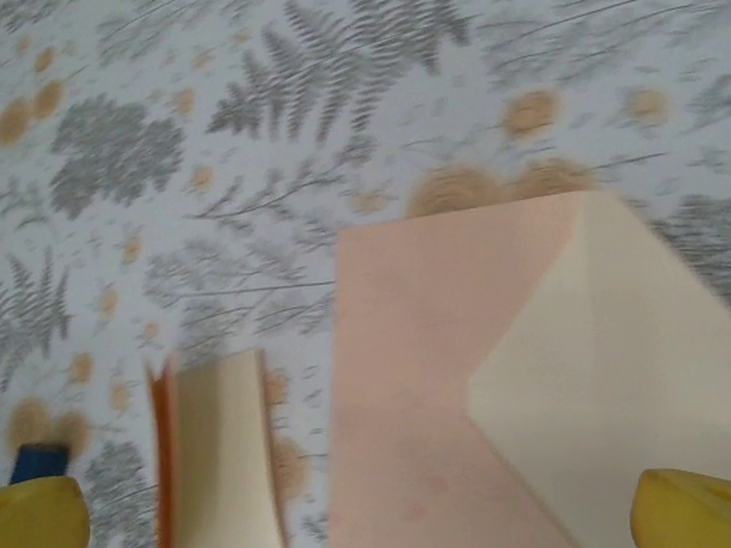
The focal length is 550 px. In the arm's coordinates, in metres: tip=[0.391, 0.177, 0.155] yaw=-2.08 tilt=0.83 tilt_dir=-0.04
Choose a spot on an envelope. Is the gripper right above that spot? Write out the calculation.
Envelope: pixel (434, 420)
Where the gripper would land: (517, 468)
Offset right in the image ≈ -0.032 m
Offset up in the image ≈ 0.020 m
Image right, in the arm's axes = (cos(yaw), sin(yaw)) = (cos(-2.08), sin(-2.08)) = (-0.487, -0.873)
Image up, in the arm's axes = (-sin(yaw), cos(yaw)) = (0.873, -0.487)
Move = offset right × image right + offset up × image up = -0.032 × (-0.487, -0.873) + 0.020 × (0.873, -0.487) = (0.033, 0.018) m
Target = tip + move = (0.391, 0.177) + (0.033, 0.018) = (0.424, 0.195) m
Distance to move = √(0.033² + 0.018²) = 0.038 m
Lined up (within 0.02 m)? 0.038 ≥ 0.02, so no
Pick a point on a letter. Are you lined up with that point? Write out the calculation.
Letter: pixel (216, 482)
Where the gripper would land: (517, 468)
Offset right in the image ≈ -0.147 m
Offset up in the image ≈ -0.006 m
Image right, in the arm's axes = (cos(yaw), sin(yaw)) = (cos(-2.08), sin(-2.08)) = (-0.487, -0.873)
Image up, in the arm's axes = (-sin(yaw), cos(yaw)) = (0.873, -0.487)
Move = offset right × image right + offset up × image up = -0.147 × (-0.487, -0.873) + (-0.006) × (0.873, -0.487) = (0.066, 0.131) m
Target = tip + move = (0.391, 0.177) + (0.066, 0.131) = (0.457, 0.308) m
Distance to move = √(0.066² + 0.131²) = 0.147 m
Lined up (within 0.02 m)? 0.147 ≥ 0.02, so no
